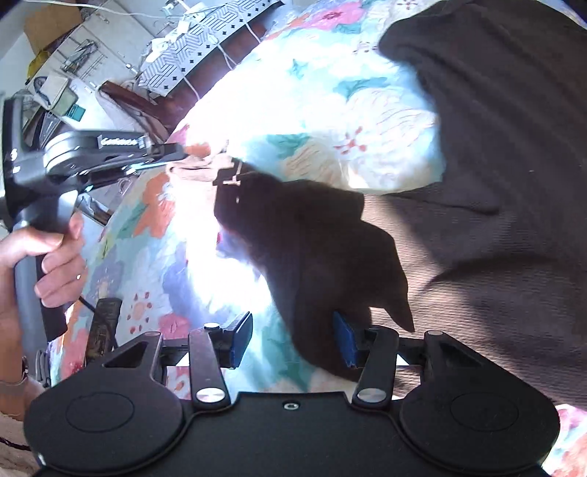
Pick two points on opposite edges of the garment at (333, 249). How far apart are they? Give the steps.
True span ~ 8.3 cm
Edge pixels: (269, 288), (373, 225)
Span in pixels = sqrt((373 - 269)**2 + (288 - 225)**2) = 122 px
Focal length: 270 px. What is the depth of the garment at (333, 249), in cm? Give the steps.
Depth = focal length * true span / span in pixels = 270 * 8.3 / 122 = 18.4 cm
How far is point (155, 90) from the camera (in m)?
0.780
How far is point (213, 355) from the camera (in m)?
0.075
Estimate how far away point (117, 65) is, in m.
1.581
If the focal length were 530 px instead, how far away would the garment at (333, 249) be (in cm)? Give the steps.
Depth = focal length * true span / span in pixels = 530 * 8.3 / 122 = 36.1 cm
